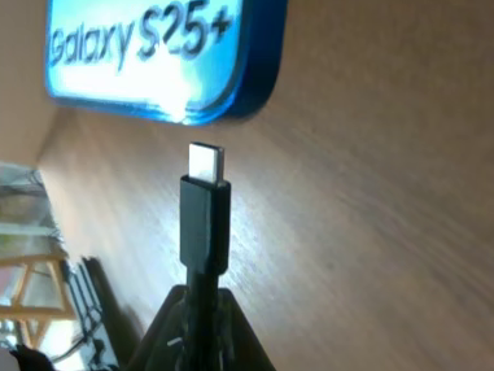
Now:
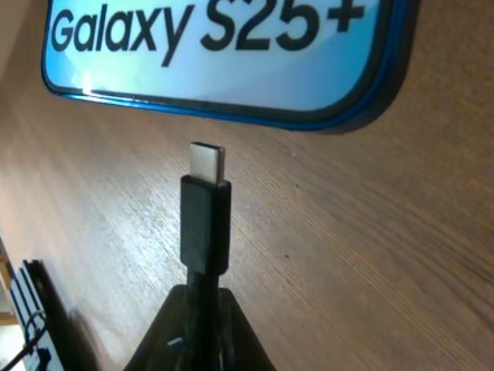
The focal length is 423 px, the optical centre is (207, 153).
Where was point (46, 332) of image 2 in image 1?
[101, 325]
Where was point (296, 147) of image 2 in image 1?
[342, 163]
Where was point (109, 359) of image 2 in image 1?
hidden
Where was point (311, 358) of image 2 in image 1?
[351, 364]
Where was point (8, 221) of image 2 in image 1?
[69, 220]
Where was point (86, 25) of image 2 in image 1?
moved
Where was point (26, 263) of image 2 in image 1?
[85, 260]
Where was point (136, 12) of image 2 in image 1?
moved
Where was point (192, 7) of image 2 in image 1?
moved
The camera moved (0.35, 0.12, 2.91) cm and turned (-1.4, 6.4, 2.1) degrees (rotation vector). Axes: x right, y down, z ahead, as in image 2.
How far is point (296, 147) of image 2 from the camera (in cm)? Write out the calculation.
Same point in image 1: (342, 163)
Lens distortion: small
Corrected for the turn = (342, 163) rotated by (1.4, -6.4, -2.1) degrees = (292, 149)
Disparity in x = 292 − 296 = -4 px, too small to triangulate
Depth ≈ 33.2 cm
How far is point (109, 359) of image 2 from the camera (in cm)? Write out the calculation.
Same point in image 1: hidden, so can't triangulate
Depth ≈ 44.3 cm
